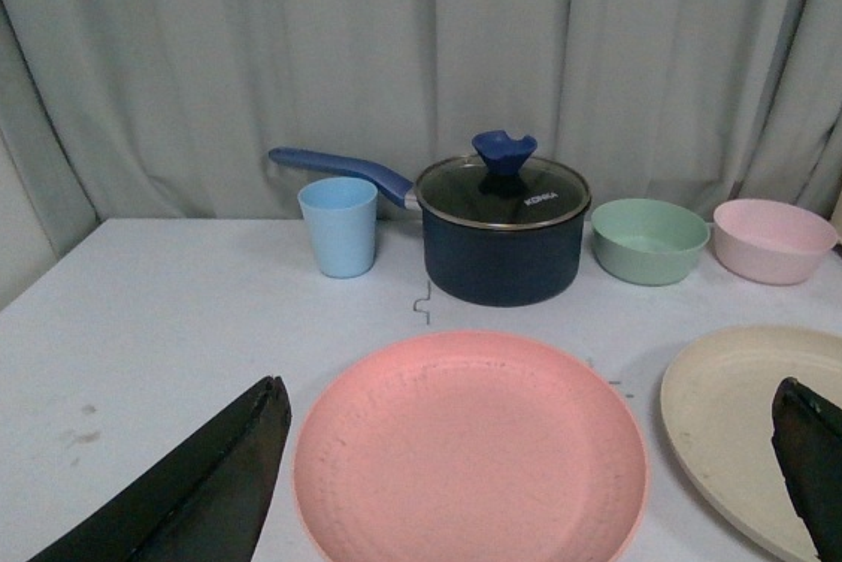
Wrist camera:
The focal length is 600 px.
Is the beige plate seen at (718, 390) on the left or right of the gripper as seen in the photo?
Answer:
right
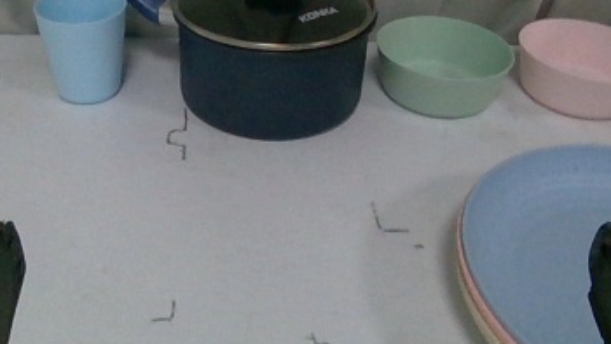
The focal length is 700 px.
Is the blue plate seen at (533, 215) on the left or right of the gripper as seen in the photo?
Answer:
right
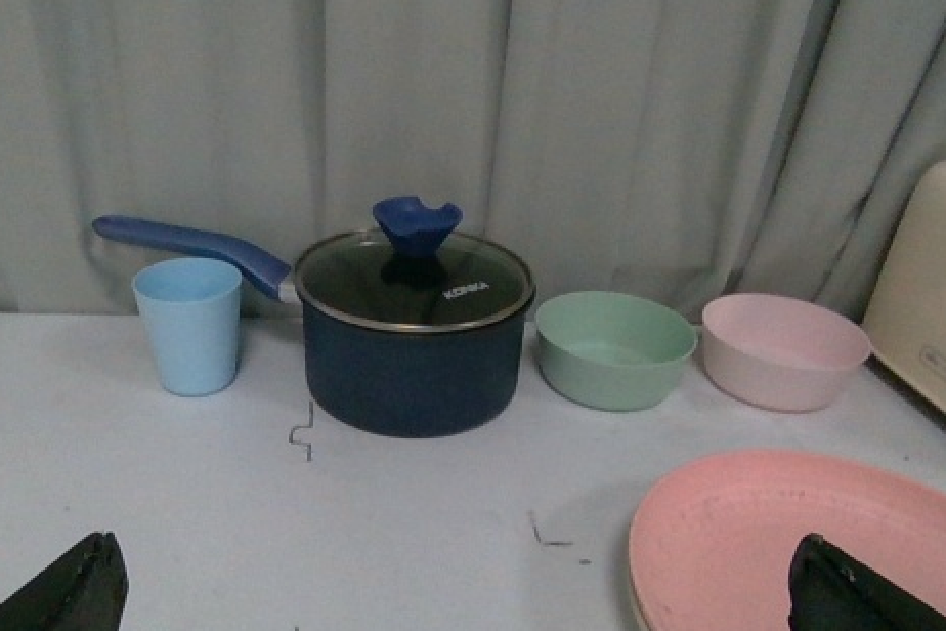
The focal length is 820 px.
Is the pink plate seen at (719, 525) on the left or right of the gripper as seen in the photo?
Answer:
right
